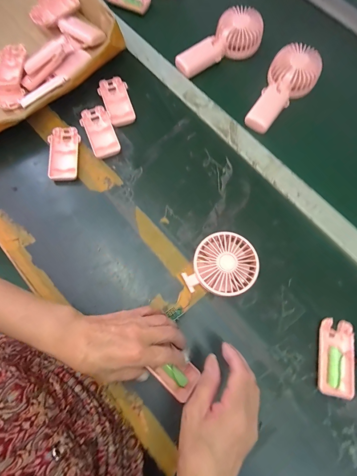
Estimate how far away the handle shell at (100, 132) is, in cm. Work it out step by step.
Edge pixels: (89, 109), (111, 157)
Actual span ≈ 9.0 cm
Apparent span = √((111 - 89)² + (157 - 109)²) = 53 px
Focal length ≈ 260 px
Distance from the camera = focal length · actual span / apparent span = 260 · 9.0 / 53 = 44.2 cm
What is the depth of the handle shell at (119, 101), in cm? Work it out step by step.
Edge pixels: (109, 79), (123, 126)
Actual span ≈ 8.8 cm
Apparent span = √((123 - 109)² + (126 - 79)²) = 49 px
Distance from the camera = focal length · actual span / apparent span = 260 · 8.8 / 49 = 46.7 cm
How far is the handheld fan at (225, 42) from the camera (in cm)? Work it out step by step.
Edge pixels: (187, 78), (259, 11)
Actual span ≈ 18.5 cm
Apparent span = √((259 - 187)² + (78 - 11)²) = 98 px
Distance from the camera = focal length · actual span / apparent span = 260 · 18.5 / 98 = 49.1 cm
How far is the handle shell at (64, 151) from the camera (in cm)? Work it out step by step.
Edge pixels: (64, 127), (64, 181)
Actual span ≈ 9.0 cm
Apparent span = 181 - 127 = 54 px
Distance from the camera = focal length · actual span / apparent span = 260 · 9.0 / 54 = 43.3 cm
